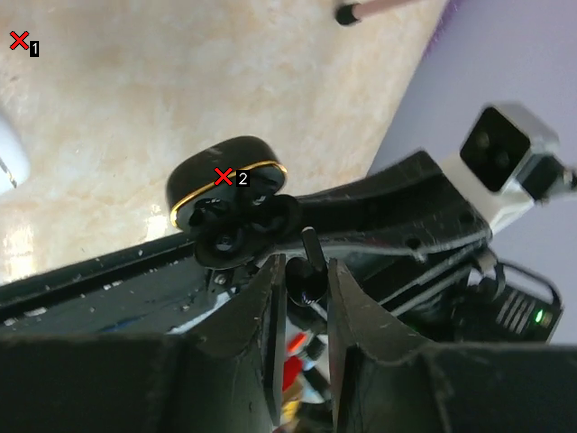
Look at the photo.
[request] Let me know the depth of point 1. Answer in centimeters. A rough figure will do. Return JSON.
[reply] {"estimate_cm": 21}
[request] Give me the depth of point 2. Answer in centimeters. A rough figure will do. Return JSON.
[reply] {"estimate_cm": 16}
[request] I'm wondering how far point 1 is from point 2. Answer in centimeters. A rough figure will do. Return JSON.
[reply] {"estimate_cm": 15}
